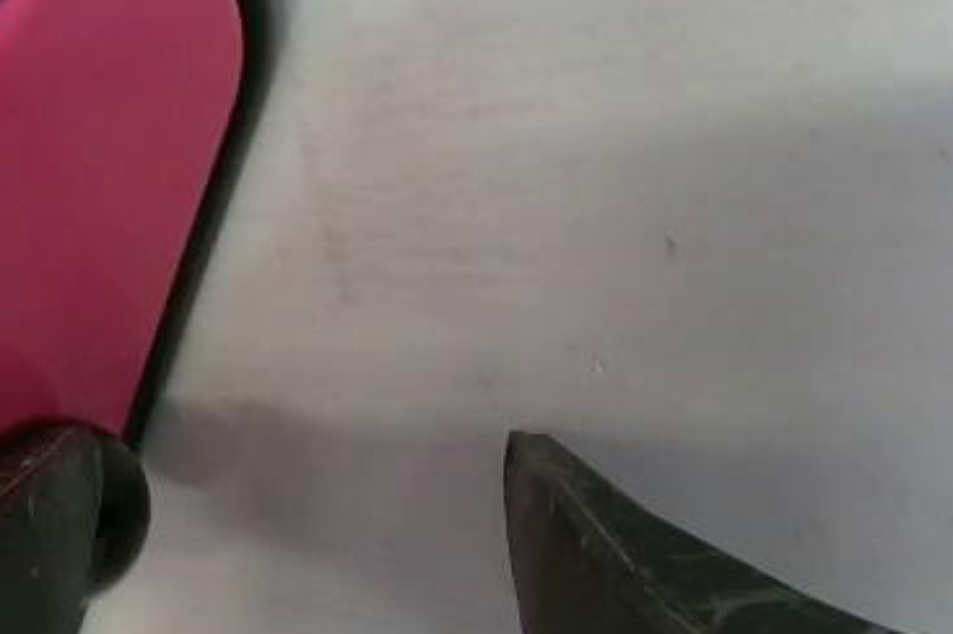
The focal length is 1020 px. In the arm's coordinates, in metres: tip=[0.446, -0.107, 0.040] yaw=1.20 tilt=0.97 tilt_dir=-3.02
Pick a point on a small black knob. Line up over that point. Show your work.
Small black knob: pixel (123, 505)
Spot straight below the gripper: (376, 434)
Error right in the picture ≈ -0.032 m
Error up in the picture ≈ -0.011 m
Picture right, in the arm's axes = (cos(yaw), sin(yaw)) = (cos(1.20), sin(1.20)) = (0.362, 0.932)
Picture up, in the arm's axes = (-sin(yaw), cos(yaw)) = (-0.932, 0.362)
Move = error right · picture right + error up · picture up = -0.032 · (0.362, 0.932) + (-0.011) · (-0.932, 0.362) = (-0.001, -0.034) m
Goal = tip + move = (0.446, -0.107) + (-0.001, -0.034) = (0.445, -0.141) m
Distance to move = √((-0.001)² + (-0.034)²) = 0.034 m
Lined up to begin with (within 0.02 m)? 0.034 ≥ 0.02, so no
